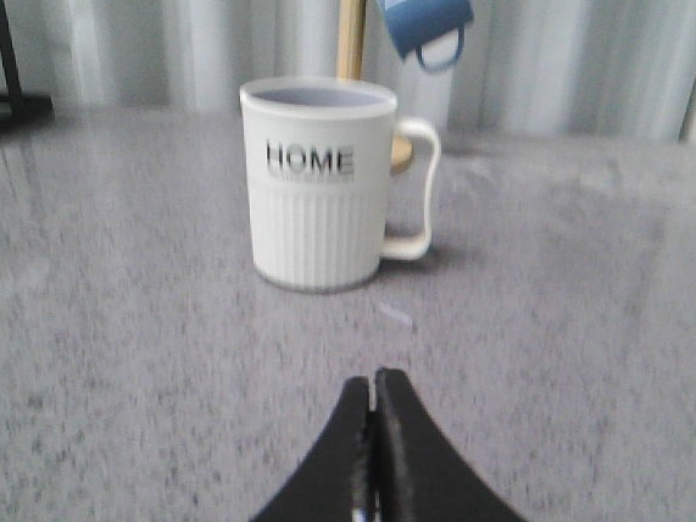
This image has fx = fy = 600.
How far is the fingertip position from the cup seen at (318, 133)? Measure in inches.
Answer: 7.8 in
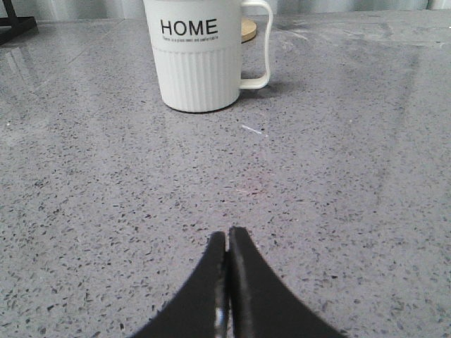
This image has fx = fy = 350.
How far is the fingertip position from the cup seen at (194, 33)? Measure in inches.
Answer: 8.1 in
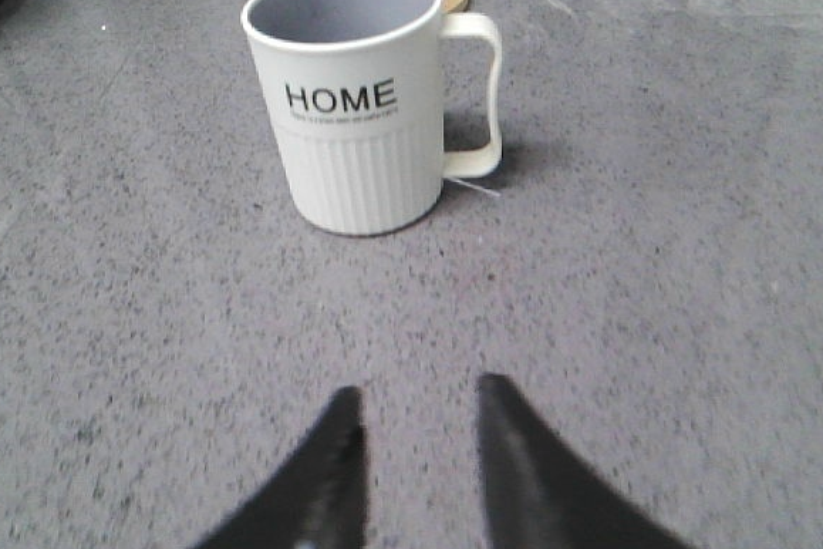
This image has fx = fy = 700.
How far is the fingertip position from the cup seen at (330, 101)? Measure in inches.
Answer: 7.4 in
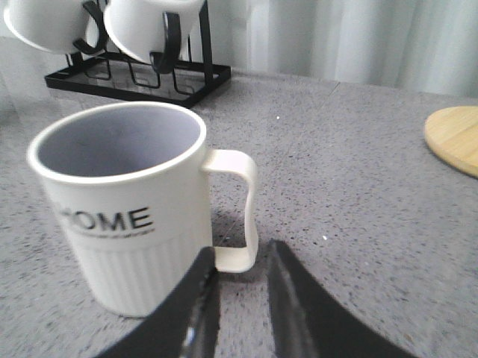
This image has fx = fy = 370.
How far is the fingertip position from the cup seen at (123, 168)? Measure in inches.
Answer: 5.1 in
